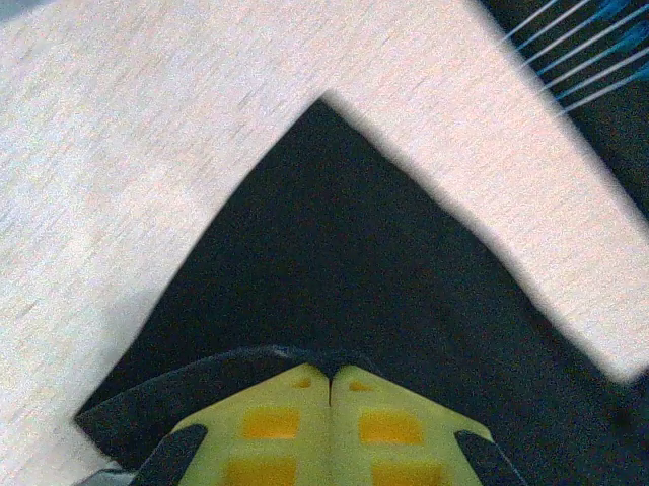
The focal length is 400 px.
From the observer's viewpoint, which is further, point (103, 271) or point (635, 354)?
point (635, 354)

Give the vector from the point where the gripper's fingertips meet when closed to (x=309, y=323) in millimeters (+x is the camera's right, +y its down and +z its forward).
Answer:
(-12, 23, 188)

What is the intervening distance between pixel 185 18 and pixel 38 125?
12.3 cm

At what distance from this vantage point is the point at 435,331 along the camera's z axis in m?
0.325

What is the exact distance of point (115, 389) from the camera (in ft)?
0.739

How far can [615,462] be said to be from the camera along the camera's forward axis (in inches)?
15.33

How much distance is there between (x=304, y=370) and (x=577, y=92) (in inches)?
19.51

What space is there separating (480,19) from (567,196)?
0.210m

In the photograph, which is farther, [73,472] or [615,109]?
[615,109]

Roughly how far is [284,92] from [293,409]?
272 mm

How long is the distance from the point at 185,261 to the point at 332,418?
20.8 cm

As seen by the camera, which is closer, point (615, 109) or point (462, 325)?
point (462, 325)

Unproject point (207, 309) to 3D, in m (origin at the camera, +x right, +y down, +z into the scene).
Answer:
(-0.075, 0.043, 0.253)

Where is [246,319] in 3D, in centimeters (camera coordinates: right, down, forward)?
(-5.2, 5.1, 26.3)

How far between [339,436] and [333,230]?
0.793 feet

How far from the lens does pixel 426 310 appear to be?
32.4 centimetres

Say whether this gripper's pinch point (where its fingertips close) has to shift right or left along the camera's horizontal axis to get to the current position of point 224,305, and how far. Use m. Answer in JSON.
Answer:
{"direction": "left", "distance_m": 0.067}

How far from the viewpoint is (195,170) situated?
0.264 meters

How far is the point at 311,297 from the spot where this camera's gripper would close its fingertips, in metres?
0.192

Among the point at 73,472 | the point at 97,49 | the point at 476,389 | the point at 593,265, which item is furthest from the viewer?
the point at 593,265

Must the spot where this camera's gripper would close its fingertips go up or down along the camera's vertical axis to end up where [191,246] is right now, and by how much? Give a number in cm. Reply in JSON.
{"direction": "up", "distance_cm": 3.2}

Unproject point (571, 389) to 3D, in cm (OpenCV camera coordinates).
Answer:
(24.1, 14.3, 38.1)

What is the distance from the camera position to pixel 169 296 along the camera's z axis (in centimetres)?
24.5

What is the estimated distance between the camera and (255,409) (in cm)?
7.0

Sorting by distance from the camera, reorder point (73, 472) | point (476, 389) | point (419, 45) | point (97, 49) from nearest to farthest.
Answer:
point (73, 472) < point (97, 49) < point (476, 389) < point (419, 45)

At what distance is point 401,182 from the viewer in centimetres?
33.3

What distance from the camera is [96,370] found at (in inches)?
8.80
